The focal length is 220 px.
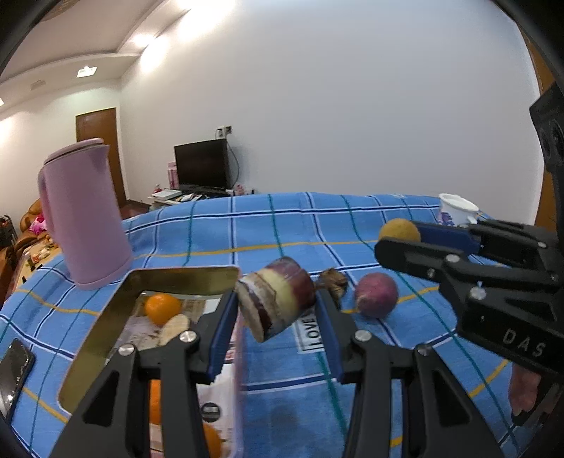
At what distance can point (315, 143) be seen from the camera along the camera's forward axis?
4.451 feet

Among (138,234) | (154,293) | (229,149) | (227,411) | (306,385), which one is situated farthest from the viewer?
(229,149)

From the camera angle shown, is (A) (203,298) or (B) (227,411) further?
(A) (203,298)

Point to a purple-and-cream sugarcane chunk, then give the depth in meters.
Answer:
(275, 298), 0.101 meters

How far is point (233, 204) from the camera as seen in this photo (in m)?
0.414

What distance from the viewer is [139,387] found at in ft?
0.172

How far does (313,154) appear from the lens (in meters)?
1.393

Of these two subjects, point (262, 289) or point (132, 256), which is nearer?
point (262, 289)

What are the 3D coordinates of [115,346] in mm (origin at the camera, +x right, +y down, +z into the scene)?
(-177, 116, 166)

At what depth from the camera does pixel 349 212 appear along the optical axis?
0.414m

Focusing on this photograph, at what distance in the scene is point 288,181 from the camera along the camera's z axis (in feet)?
5.211

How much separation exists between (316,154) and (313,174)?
150 millimetres

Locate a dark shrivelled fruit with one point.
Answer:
[333,280]

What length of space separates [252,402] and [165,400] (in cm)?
12.6

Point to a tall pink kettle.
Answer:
[83,215]

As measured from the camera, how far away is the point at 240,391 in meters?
0.123

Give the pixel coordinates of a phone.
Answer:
[12,373]

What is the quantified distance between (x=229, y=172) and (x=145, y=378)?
1.944 meters

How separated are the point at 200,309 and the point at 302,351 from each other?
0.127 metres

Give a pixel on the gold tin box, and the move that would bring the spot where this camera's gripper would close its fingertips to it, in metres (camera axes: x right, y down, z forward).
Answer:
[106, 317], offset (-0.178, 0.046, 0.032)

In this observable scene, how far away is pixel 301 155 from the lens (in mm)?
1448

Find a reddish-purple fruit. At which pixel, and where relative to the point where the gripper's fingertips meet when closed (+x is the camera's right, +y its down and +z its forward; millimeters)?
(376,294), offset (103, 20, 68)

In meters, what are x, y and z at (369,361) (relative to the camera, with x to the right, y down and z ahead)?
(0.033, 0.042, 0.061)
